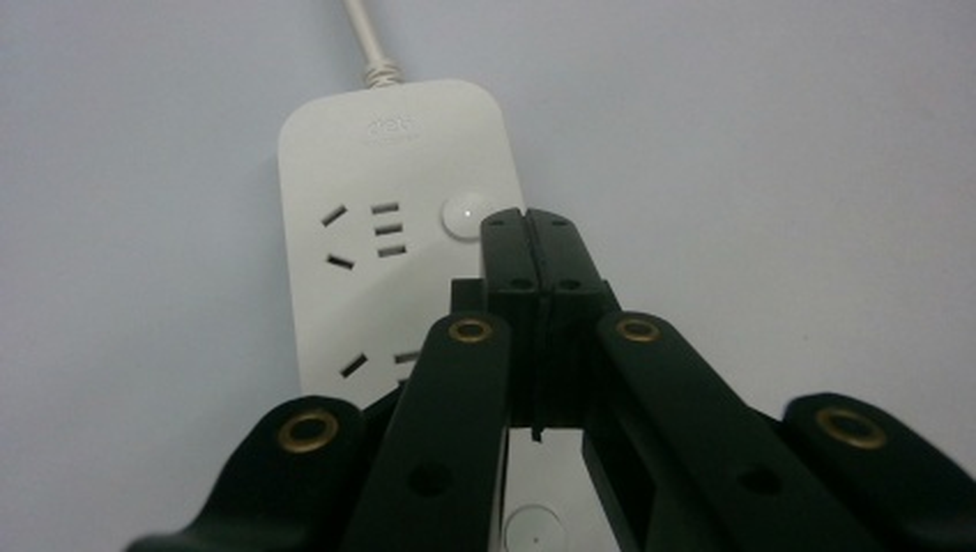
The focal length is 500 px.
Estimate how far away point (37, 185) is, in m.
0.174
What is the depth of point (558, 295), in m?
0.082
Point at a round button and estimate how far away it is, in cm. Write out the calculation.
Location: (468, 208)
Edge pixels: (451, 235), (479, 193)
Apparent span = sqrt((479 - 451)^2 + (235 - 193)^2) = 50 px
Actual span: about 1.5 cm
Distance = focal length * actual span / apparent span = 500 * 1.5 / 50 = 15.0 cm
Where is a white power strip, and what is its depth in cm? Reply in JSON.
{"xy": [397, 166], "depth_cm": 14.8}
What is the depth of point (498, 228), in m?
0.106
